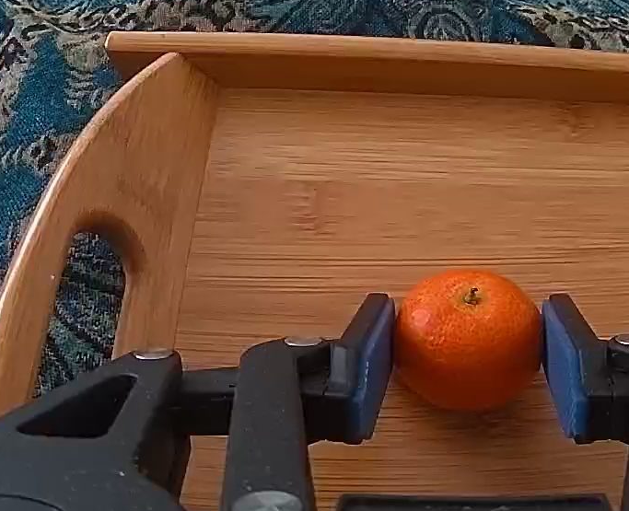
How far does the camera sit from pixel (x=55, y=269)?
=> The camera is 162 mm from pixel (x=55, y=269).
At what distance from the camera does pixel (x=537, y=160) appear?
=> Its depth is about 215 mm.
From where this photo was taken, how far away is pixel (x=402, y=465)?
=> Roughly 162 mm.
From this vantage point, how far off is pixel (x=50, y=143)?
=> It's 224 mm away.
distance from camera to pixel (x=133, y=382)?
=> 96 mm or so.
